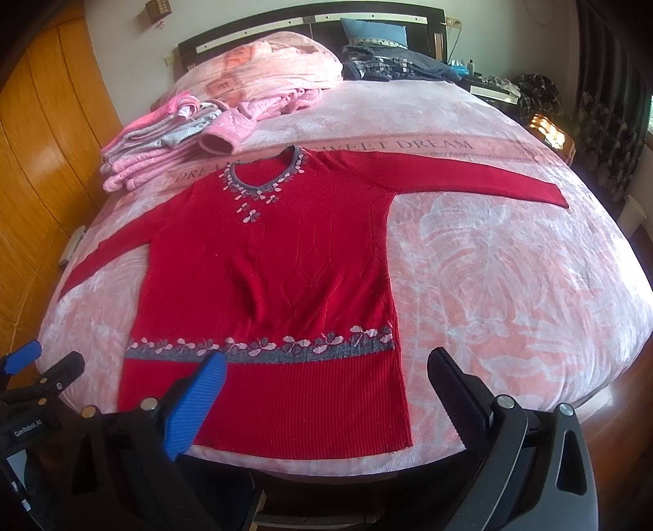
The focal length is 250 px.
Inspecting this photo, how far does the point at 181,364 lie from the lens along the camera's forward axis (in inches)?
10.68

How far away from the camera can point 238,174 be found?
0.506 metres

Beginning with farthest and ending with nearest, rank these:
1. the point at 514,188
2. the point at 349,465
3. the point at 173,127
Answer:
1. the point at 173,127
2. the point at 514,188
3. the point at 349,465

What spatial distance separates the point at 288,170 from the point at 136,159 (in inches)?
21.30

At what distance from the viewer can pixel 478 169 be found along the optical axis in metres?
0.433

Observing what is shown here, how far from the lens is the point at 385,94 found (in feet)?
2.621

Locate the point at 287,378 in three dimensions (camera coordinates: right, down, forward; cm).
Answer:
(-4.1, 10.8, 25.1)

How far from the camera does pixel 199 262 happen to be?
1.200 ft

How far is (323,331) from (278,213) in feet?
0.726

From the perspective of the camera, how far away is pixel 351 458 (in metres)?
0.197

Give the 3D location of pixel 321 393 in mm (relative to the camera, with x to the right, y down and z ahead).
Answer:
(-5, 118, 237)

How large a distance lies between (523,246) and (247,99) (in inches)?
38.77

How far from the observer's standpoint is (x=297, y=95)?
80.7 centimetres

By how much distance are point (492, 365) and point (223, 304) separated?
13.52 inches

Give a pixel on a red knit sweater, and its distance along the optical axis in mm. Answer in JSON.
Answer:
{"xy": [278, 270], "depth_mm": 337}

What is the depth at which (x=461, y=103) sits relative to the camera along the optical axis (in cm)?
73.2

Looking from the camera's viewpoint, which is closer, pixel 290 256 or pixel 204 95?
pixel 290 256

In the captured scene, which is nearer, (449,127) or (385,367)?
(385,367)
